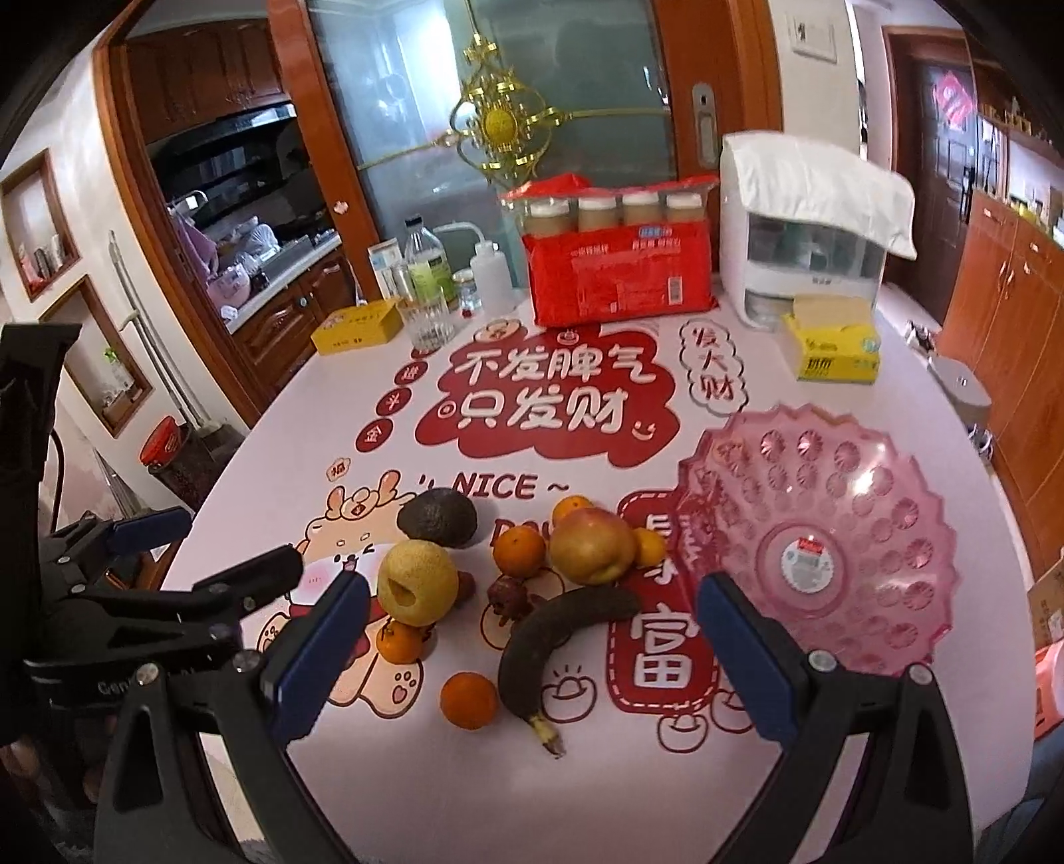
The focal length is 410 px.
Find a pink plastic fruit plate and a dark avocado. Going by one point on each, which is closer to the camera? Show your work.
Pink plastic fruit plate: pixel (829, 529), depth ≈ 30.5 cm
Dark avocado: pixel (441, 517), depth ≈ 35.2 cm
Compare the depths: 30.5 < 35.2
Closer to the camera: pink plastic fruit plate
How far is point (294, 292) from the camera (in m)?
1.411
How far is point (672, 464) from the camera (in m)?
0.399
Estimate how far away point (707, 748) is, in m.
0.219
